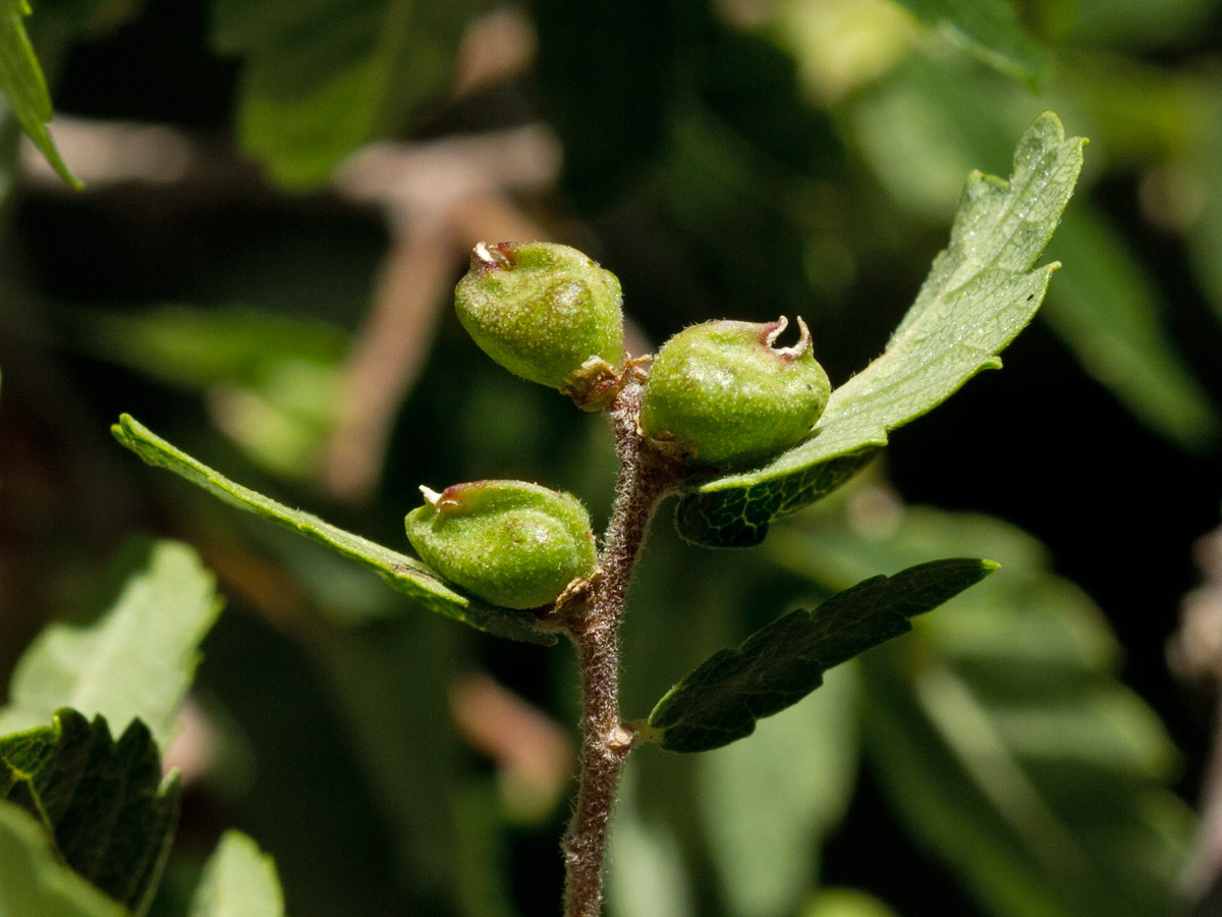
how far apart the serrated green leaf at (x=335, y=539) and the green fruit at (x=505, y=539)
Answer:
4 mm.
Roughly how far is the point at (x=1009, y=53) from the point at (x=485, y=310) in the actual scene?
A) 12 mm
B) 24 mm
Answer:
B)
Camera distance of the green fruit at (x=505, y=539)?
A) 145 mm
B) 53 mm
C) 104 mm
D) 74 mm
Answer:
B)
